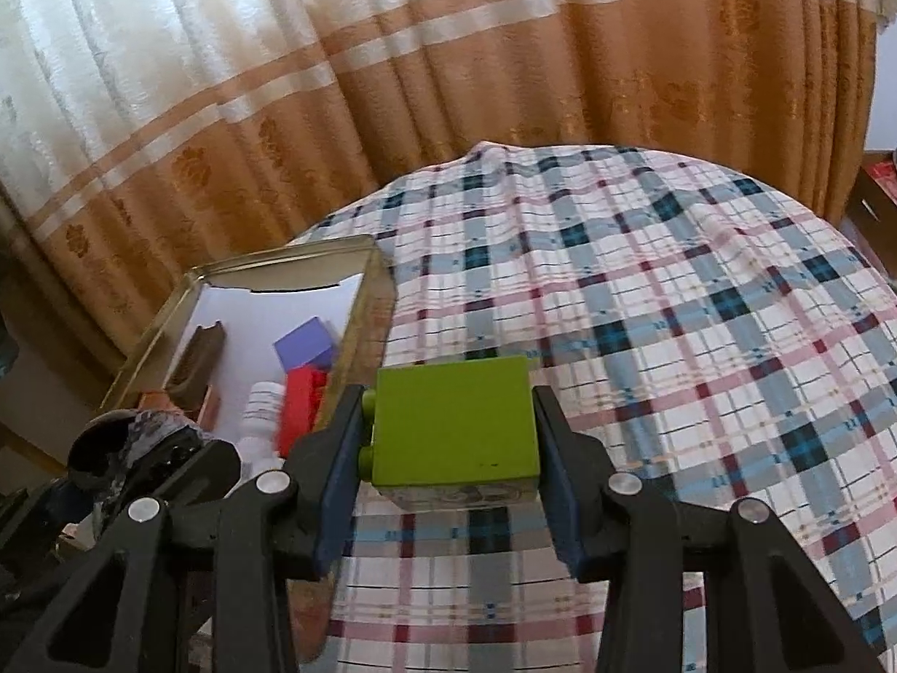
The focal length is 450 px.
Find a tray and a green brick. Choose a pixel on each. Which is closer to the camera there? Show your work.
Tray: pixel (368, 290), depth ≈ 29.0 cm
Green brick: pixel (455, 439), depth ≈ 9.5 cm
Compare the depths: 9.5 < 29.0
Closer to the camera: green brick
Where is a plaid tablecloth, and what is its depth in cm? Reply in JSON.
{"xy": [695, 333], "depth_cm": 23.6}
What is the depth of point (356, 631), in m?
0.162
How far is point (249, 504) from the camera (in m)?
0.068
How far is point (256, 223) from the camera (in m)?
0.792
